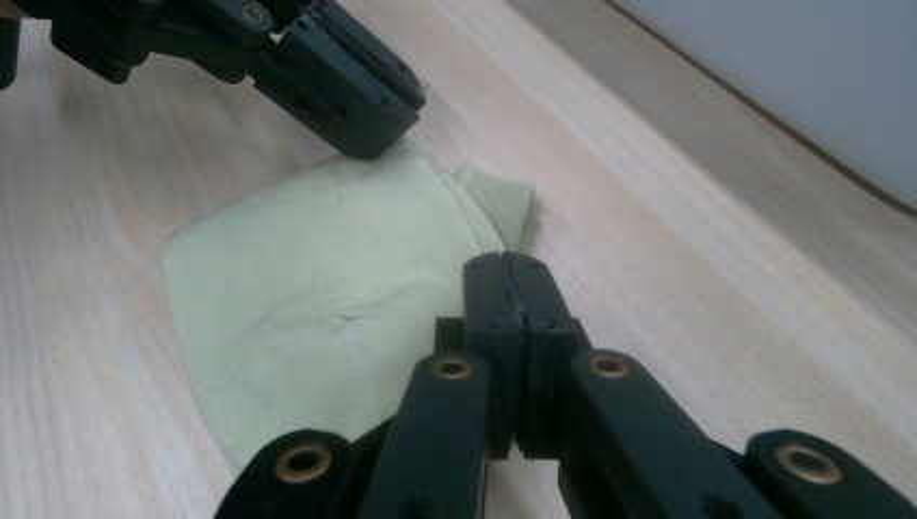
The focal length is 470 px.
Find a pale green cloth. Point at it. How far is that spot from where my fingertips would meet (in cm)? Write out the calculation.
Where the fingertips would meet: at (494, 286), depth ~ 11.2 cm
Pale green cloth: at (314, 275), depth ~ 12.5 cm
Forward = object depth - fingertip depth = 12.5 - 11.2 = 1.3 cm
Right of the fingertips ~ -4.7 cm
Down from the fingertips ~ -0.2 cm
Straight-line distance = sqrt(forward**2 + right**2 + down**2) = sqrt(1.3**2 + (-4.7)**2 + (-0.2)**2) = 4.9 cm
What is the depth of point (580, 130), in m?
0.161
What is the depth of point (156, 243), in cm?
15.3
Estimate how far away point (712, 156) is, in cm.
15.2
